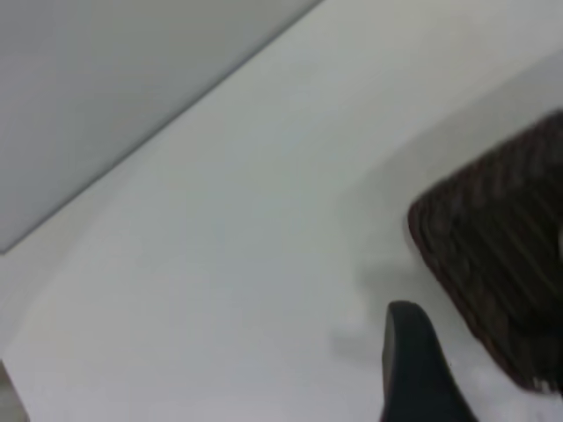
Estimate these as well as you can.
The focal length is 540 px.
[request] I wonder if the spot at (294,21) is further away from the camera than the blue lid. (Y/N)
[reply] not in frame
[request] Distance of the basket from the lens?
[reply] ~51.4 centimetres
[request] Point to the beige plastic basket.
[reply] not in frame
